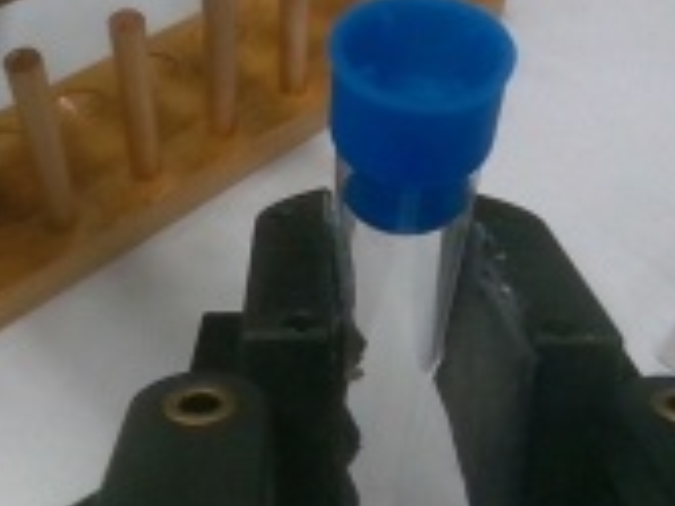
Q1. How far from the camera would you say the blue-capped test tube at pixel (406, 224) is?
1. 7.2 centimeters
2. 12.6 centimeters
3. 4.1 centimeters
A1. 1.

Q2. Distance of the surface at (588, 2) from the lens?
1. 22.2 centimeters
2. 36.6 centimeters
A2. 2.

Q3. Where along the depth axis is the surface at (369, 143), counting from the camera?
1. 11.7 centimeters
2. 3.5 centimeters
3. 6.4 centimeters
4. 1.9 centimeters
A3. 3.

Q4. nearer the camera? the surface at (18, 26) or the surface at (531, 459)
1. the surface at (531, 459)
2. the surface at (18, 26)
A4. 1.

